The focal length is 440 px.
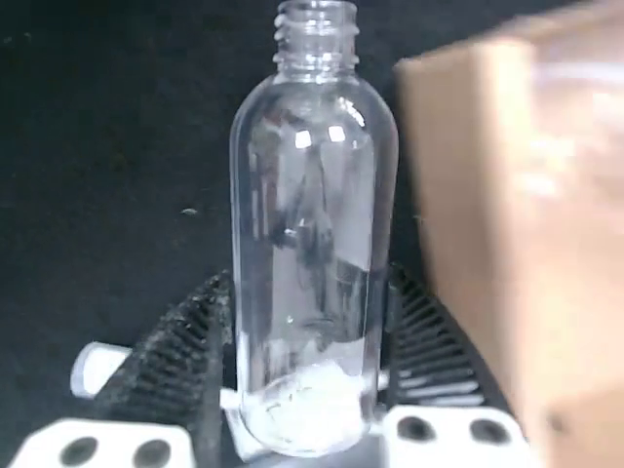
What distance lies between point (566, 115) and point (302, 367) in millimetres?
128

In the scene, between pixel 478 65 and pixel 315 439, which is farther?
pixel 315 439

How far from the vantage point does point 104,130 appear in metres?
0.138

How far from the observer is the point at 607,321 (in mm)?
188

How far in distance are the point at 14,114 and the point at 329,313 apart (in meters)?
0.112

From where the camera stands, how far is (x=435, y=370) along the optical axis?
0.117 meters

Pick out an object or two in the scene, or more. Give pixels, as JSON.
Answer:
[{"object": "clear bottle", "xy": [313, 167]}]

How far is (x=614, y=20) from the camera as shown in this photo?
0.500 feet

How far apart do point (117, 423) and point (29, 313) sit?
0.073 meters

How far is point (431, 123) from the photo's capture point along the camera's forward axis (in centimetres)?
13.3

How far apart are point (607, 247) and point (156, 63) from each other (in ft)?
0.597

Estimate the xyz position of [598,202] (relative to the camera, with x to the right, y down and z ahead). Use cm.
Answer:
(11.3, -1.1, 17.2)

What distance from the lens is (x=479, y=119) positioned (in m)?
0.107

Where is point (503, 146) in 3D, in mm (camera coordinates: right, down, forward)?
(46, -19, 104)

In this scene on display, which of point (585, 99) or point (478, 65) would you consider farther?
point (585, 99)

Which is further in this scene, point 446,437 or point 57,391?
point 57,391

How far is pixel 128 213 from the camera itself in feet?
0.476

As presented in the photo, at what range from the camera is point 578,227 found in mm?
175
